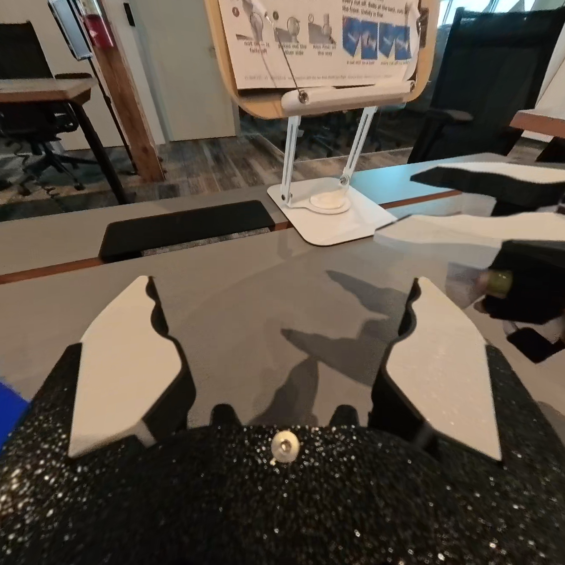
straight-line distance the surface at (380, 16) to the surface at (78, 319)	19.5 in
the surface at (306, 184) distance from viewpoint	19.3 in
depth of the surface at (275, 174)	92.8 in
the surface at (463, 329) distance to camera	3.3 in
straight-line distance the surface at (463, 329) to the surface at (55, 55)	157.7 in
camera range to the surface at (380, 16)	11.4 in
depth at the surface at (78, 319)	9.8 in
camera range to the surface at (55, 55)	93.7 in
